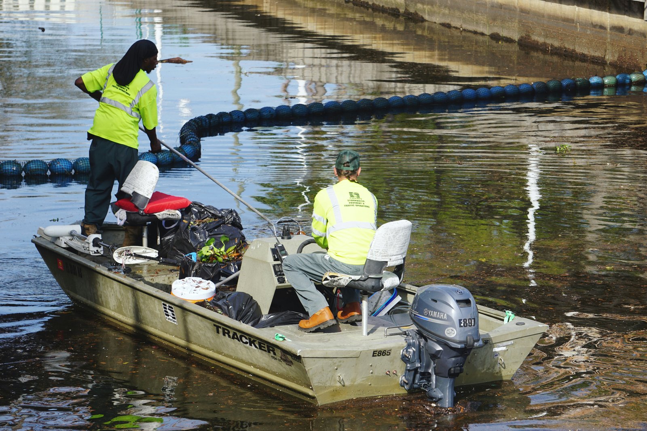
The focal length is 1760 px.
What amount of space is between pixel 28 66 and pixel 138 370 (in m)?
40.6

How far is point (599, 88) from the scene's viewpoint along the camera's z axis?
46531mm

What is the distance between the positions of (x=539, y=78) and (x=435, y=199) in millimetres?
24211

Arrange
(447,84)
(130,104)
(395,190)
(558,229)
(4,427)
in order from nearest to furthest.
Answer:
(4,427)
(130,104)
(558,229)
(395,190)
(447,84)

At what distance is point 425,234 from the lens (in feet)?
72.7

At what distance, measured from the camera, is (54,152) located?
106 ft

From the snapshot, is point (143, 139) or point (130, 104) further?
point (143, 139)

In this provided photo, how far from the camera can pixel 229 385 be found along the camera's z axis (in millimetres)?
14242

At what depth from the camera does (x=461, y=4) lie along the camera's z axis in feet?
221

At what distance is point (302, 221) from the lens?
23.2 metres

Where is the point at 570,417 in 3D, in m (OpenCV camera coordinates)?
(1.78, 1.45, 12.66)

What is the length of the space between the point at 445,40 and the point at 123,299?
49.5 m

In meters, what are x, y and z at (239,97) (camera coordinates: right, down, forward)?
(-2.14, -2.99, 44.72)

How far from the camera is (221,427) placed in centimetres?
1274

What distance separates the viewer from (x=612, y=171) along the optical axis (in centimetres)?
2883

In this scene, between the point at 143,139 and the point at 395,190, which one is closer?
the point at 395,190

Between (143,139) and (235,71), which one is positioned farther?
(235,71)

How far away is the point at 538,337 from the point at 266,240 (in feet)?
9.11

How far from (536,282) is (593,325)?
2527 mm

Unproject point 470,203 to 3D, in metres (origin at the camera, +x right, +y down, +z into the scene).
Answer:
(2.12, -0.17, 25.23)

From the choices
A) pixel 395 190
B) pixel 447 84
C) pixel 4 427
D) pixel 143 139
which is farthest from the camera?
pixel 447 84

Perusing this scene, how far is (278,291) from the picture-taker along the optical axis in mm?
15727

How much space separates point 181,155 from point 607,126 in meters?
19.7
